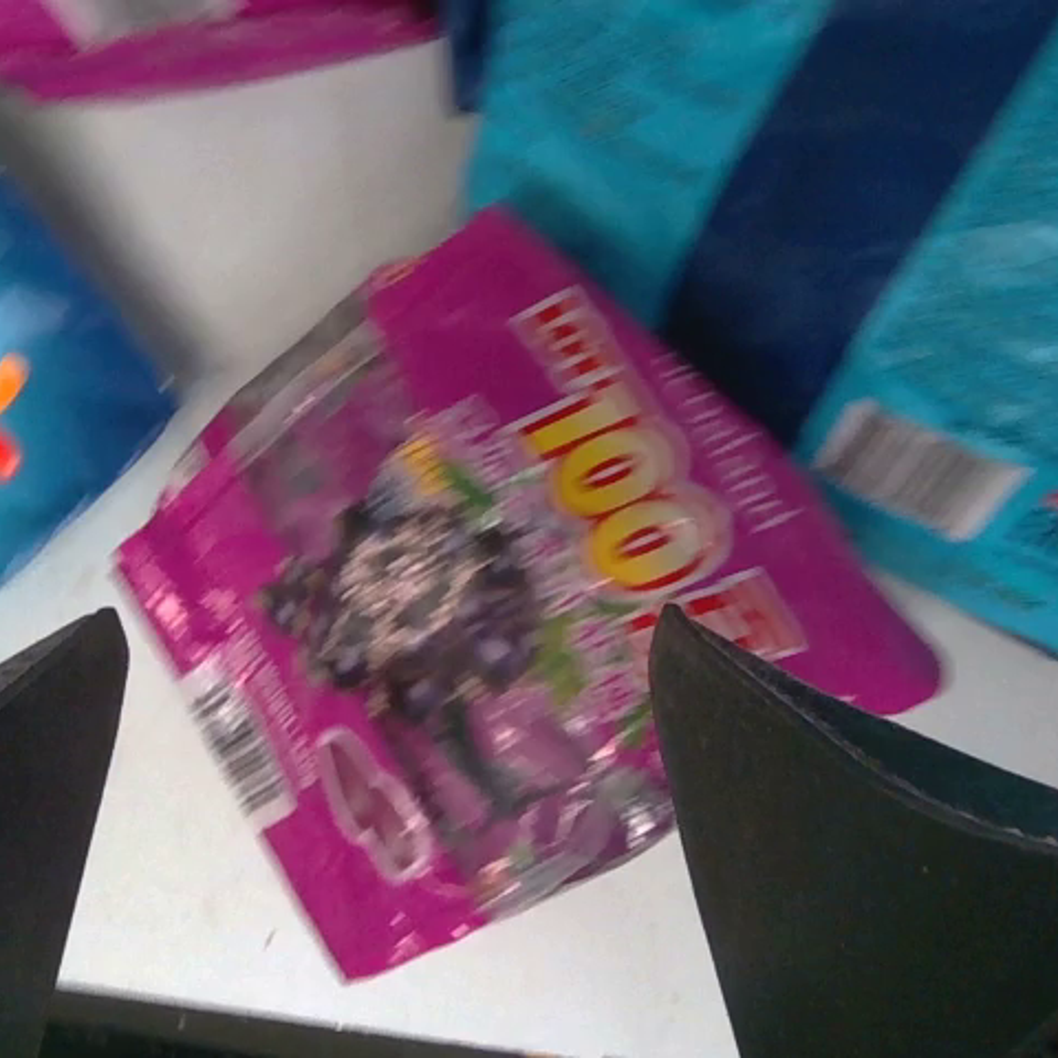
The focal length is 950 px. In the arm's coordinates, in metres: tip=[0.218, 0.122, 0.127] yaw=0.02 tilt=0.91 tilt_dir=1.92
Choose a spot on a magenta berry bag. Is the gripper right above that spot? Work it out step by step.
Magenta berry bag: at (488, 640)
Spot straight below the gripper: (487, 598)
Error right in the image ≈ 0.000 m
Error up in the image ≈ -0.009 m
Image right, in the arm's axes = (cos(yaw), sin(yaw)) = (cos(0.02), sin(0.02)) = (1.000, 0.020)
Image up, in the arm's axes = (-sin(yaw), cos(yaw)) = (-0.020, 1.000)
Move = error right × image right + error up × image up = 0.000 × (1.000, 0.020) + (-0.009) × (-0.020, 1.000) = (0.000, -0.009) m
Goal = tip + move = (0.218, 0.122) + (0.000, -0.009) = (0.218, 0.113) m
Distance to move = √(0.000² + (-0.009)²) = 0.009 m
Lined up (within 0.02 m)? 0.009 < 0.02, so yes
